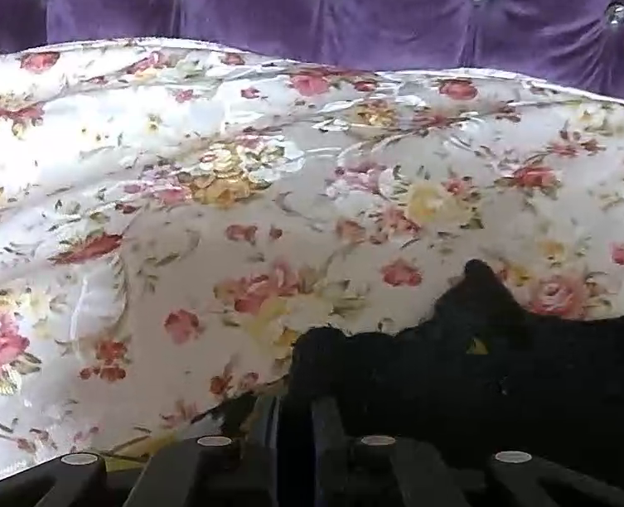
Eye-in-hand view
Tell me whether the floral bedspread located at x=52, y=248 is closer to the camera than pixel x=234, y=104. yep
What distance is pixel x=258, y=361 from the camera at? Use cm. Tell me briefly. From the viewpoint of this photo, pixel x=258, y=361 is 18.8 centimeters away.
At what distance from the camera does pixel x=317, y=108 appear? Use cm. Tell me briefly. Pixel x=317, y=108 lies at roughly 31.4 centimeters from the camera.
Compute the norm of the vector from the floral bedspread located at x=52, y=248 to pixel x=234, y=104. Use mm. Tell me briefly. Straight-line distance, the floral bedspread located at x=52, y=248 to pixel x=234, y=104: 126 millimeters.
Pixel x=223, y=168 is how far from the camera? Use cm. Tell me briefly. The z-distance from the camera to pixel x=223, y=168 is 25.9 centimeters.
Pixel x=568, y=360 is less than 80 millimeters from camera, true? nope
